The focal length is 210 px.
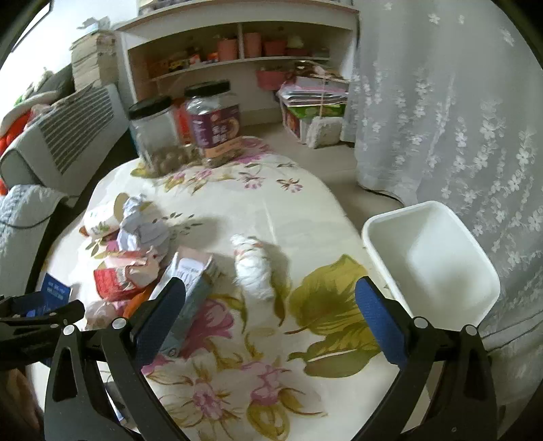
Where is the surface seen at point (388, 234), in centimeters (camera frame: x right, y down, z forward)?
(19.7, 2.2, 31.6)

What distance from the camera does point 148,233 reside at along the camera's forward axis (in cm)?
23.2

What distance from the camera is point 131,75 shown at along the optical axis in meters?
0.532

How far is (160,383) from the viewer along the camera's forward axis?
5.64 inches

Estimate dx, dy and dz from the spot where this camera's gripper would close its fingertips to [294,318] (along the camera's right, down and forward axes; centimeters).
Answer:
(2.2, 6.3, 7.0)

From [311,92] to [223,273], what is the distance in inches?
35.04

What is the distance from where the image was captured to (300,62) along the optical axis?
776 mm

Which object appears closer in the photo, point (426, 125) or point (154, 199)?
point (154, 199)

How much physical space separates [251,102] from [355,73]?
0.662m

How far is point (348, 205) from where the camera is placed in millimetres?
683

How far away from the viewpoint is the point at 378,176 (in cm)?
64.8

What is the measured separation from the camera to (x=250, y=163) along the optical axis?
0.402m

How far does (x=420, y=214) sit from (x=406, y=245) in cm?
8.6

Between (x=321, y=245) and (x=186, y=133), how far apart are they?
0.345m

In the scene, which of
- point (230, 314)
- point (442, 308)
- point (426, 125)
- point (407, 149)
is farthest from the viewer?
point (407, 149)

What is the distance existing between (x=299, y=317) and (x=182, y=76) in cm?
126.4

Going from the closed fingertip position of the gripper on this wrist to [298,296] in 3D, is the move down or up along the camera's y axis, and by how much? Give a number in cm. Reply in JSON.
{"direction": "down", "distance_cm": 4.4}

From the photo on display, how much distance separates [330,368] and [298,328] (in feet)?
0.176

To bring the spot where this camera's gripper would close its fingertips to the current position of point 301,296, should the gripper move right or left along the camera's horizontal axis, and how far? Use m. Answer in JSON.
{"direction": "right", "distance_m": 0.031}

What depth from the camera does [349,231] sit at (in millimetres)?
273

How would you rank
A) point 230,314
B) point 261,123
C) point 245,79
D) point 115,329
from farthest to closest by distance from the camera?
point 261,123, point 245,79, point 230,314, point 115,329

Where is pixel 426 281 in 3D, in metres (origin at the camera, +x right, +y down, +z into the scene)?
(0.350, 0.135, 0.363)

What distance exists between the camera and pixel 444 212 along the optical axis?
29.6cm

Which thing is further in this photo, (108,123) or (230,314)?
(108,123)

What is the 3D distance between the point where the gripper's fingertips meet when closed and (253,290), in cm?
8.8

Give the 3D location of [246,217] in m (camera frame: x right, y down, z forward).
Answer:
(-0.036, -0.005, 0.301)

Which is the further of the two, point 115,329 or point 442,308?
point 442,308
